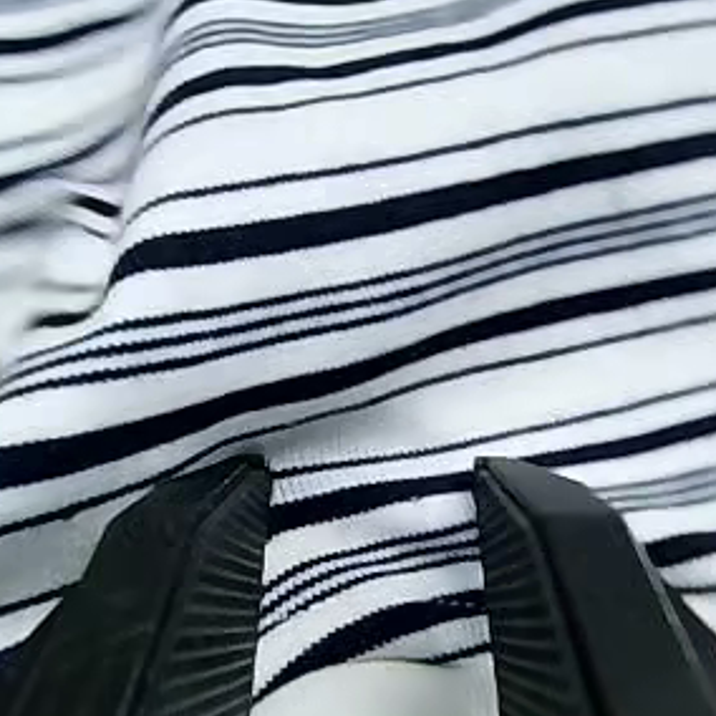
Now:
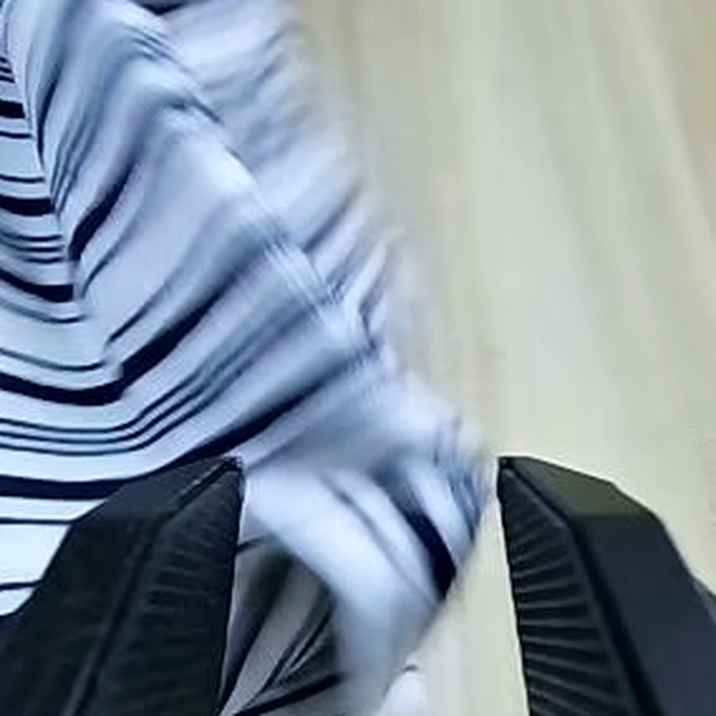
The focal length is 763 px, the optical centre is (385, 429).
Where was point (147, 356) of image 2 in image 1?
moved
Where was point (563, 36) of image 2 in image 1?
out of view
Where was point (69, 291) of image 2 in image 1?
moved
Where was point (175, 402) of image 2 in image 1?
moved
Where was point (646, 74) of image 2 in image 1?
out of view
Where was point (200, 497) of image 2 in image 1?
on the gripper
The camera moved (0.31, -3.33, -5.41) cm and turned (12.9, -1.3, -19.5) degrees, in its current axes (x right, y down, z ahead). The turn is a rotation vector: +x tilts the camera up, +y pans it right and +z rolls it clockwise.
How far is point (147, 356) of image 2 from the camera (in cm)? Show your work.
Match in image 1: it moved, so can't triangulate
Depth ≈ 14.9 cm
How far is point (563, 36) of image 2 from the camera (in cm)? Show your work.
Match in image 1: out of view, so can't triangulate
Depth ≈ 27.6 cm
